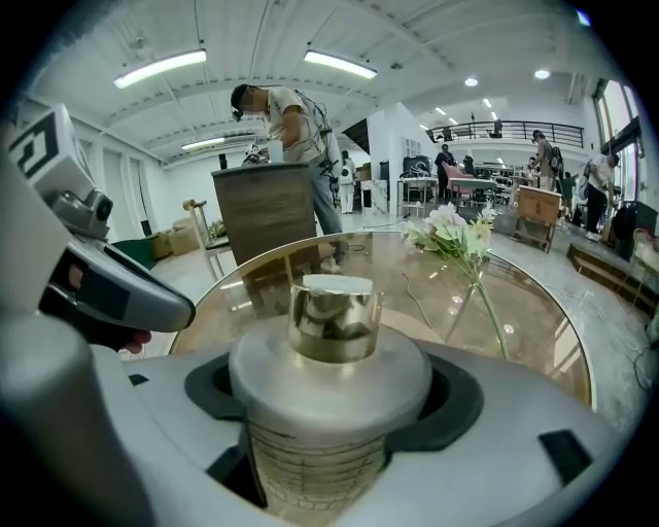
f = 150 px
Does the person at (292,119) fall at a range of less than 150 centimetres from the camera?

yes

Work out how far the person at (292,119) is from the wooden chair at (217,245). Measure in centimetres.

93.7

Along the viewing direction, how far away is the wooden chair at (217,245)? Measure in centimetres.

73.8

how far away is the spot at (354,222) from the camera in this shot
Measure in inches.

107.2

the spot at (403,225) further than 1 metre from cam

yes

